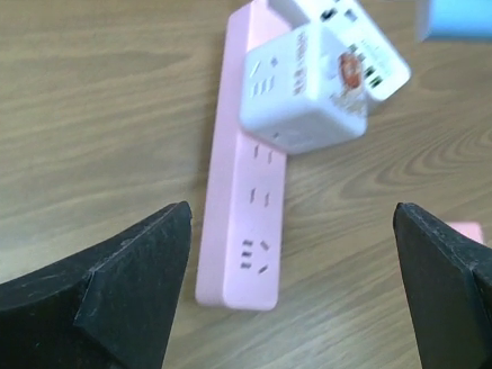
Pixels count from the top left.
Question: Check whether the plug at x=303, y=104 measures more than 6.5 inches from side to side. Format: JSON
Answer: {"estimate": false}

Question: How far is the plug at x=303, y=104 from where the picture was taken? Report lengths in inches. Format: JSON
Answer: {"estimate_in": 9.1}

